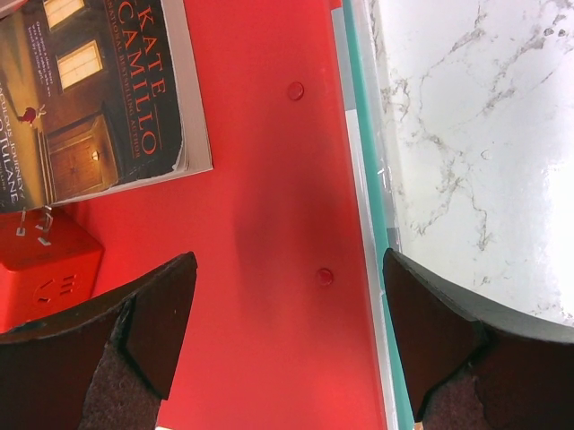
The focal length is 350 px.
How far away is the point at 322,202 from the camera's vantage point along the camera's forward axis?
0.162 m

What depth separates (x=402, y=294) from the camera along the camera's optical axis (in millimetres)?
124

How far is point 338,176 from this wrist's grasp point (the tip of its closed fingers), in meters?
0.043

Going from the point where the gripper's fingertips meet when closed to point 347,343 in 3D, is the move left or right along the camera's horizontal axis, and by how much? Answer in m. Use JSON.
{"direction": "right", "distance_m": 0.028}

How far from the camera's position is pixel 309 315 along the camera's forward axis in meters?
0.176

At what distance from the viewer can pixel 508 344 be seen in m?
0.063

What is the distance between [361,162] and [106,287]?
20.9 cm

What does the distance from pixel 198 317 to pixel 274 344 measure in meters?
0.055

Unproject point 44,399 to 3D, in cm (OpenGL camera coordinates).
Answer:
(-4.3, -3.2, -6.1)

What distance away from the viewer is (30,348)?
0.183 ft

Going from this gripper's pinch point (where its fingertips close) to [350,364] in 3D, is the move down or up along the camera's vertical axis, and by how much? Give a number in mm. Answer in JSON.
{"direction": "down", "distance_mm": 53}

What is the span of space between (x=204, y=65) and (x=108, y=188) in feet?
0.299

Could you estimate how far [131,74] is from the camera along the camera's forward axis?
0.187m

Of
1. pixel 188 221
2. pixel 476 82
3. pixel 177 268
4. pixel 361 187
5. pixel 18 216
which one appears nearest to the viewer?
pixel 177 268

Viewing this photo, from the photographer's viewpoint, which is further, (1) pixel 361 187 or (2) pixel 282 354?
(2) pixel 282 354

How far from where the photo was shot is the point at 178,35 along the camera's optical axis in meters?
0.177

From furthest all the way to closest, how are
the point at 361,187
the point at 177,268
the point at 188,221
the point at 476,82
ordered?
the point at 188,221 > the point at 476,82 > the point at 361,187 > the point at 177,268

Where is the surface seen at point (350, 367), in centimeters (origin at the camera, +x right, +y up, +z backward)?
(2.8, -7.3, -16.9)

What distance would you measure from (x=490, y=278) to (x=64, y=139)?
0.875ft

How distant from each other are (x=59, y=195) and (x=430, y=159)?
0.233 meters

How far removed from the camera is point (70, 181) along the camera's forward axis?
0.224 metres

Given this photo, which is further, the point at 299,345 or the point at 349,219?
the point at 299,345

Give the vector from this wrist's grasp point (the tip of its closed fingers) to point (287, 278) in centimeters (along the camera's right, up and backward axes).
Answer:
(-0.1, -1.3, -2.9)

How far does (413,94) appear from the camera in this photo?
0.608 ft

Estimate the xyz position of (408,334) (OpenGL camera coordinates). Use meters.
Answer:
(0.039, -0.040, -0.118)

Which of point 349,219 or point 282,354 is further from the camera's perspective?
point 282,354

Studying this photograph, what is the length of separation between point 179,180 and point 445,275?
15.9cm
